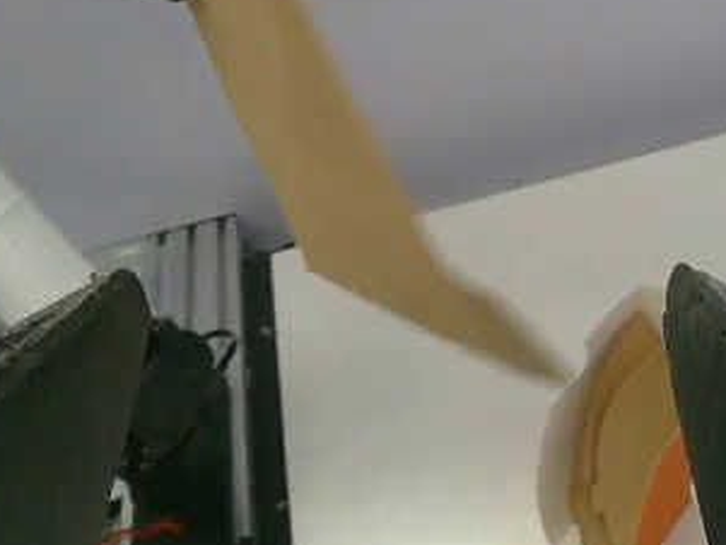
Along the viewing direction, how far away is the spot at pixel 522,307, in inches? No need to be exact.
approx. 30in
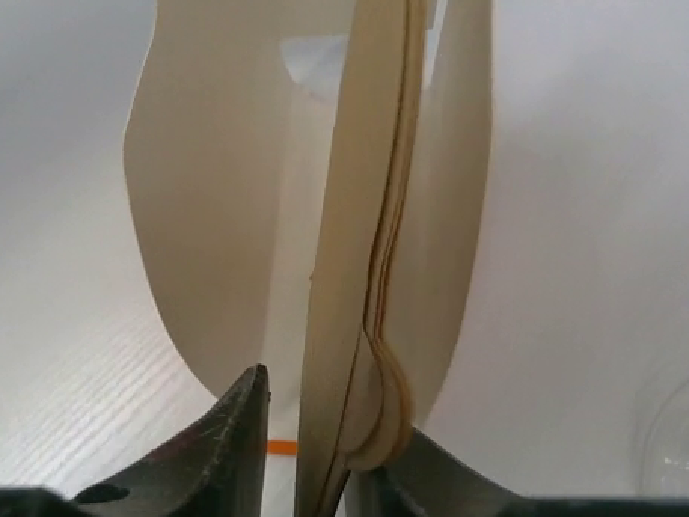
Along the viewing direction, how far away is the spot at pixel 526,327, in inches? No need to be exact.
approx. 8in
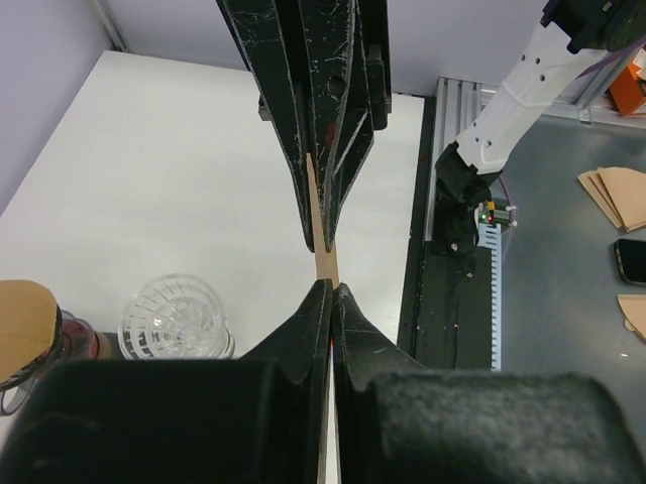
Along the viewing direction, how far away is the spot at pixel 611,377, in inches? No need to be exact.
approx. 23in
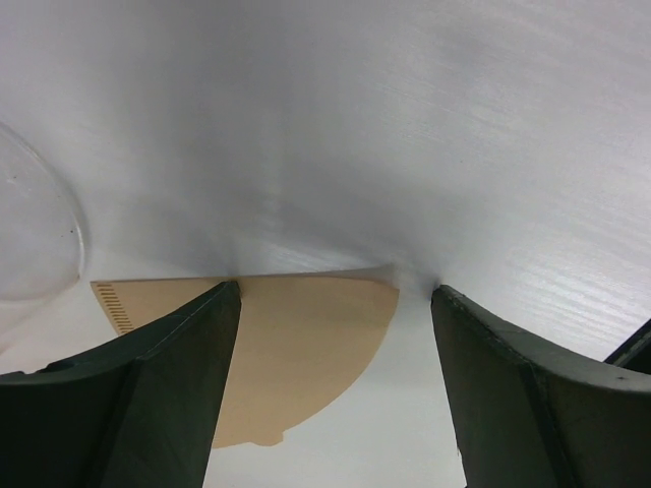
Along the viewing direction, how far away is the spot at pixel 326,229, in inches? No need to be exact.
approx. 5in
